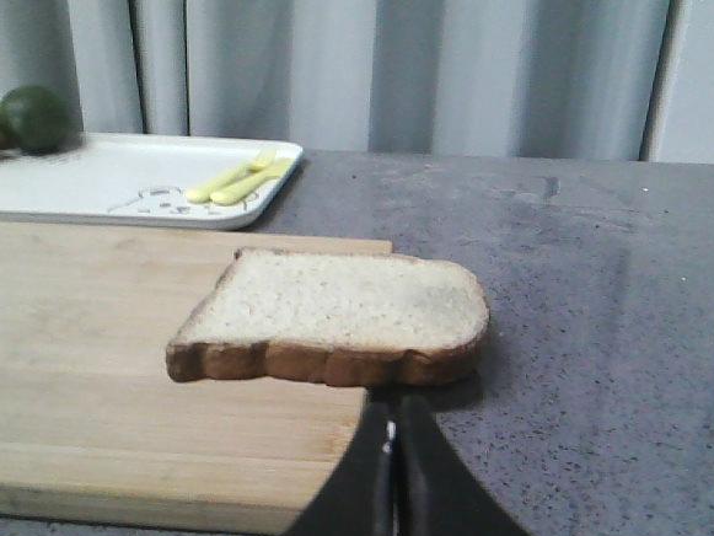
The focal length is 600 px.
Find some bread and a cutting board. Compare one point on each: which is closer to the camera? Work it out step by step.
Bread: at (339, 320), depth ~ 27.6 cm
Cutting board: at (107, 441), depth ~ 22.3 cm
Depths: 22.3 < 27.6
Answer: cutting board
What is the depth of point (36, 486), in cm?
20.4
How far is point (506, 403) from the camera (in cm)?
27.5
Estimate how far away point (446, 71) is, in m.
0.703
